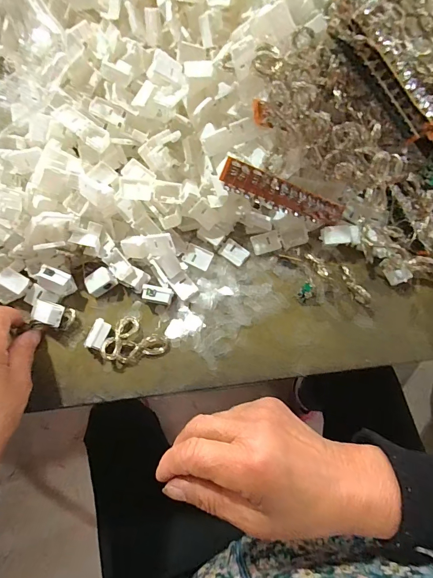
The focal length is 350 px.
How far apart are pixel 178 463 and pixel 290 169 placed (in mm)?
266

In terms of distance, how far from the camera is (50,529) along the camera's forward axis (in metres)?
0.920

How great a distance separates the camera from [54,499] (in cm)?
94.0

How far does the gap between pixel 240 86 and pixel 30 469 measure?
1.037 meters

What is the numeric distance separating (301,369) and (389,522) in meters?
0.131

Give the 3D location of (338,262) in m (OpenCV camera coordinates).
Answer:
(0.122, -0.026, 0.353)

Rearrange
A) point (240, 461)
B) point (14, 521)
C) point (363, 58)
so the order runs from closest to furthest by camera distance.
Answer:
point (240, 461) < point (363, 58) < point (14, 521)

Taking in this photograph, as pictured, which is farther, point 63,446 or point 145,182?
point 63,446

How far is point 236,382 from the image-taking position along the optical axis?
0.316m

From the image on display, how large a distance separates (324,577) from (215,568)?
0.153m

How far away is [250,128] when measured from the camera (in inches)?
12.64

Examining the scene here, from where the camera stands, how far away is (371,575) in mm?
222

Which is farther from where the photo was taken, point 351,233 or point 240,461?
point 351,233

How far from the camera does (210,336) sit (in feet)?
1.074

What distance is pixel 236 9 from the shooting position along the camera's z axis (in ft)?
1.048

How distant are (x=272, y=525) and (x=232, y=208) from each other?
0.255 m

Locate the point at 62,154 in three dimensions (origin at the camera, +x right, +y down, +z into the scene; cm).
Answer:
(-13.8, -12.0, 31.5)

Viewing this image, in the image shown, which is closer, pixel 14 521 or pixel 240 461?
pixel 240 461

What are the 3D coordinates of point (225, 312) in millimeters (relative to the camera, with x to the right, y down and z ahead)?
(9, 22, 333)

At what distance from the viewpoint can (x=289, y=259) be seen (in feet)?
1.143

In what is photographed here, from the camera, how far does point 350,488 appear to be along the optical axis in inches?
8.31

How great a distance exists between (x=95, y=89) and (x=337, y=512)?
1.272 feet

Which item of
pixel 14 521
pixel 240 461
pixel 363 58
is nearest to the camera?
pixel 240 461
